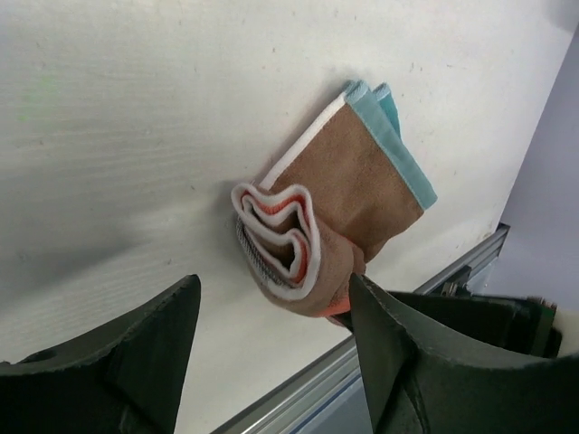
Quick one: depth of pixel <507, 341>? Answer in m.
0.160 m
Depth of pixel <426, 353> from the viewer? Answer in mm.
69 mm
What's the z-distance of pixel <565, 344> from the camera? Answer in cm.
15.8 cm
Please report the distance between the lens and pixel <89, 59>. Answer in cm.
12.1 cm
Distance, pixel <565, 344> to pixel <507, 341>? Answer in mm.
26 mm
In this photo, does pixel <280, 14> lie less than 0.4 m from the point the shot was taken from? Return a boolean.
True
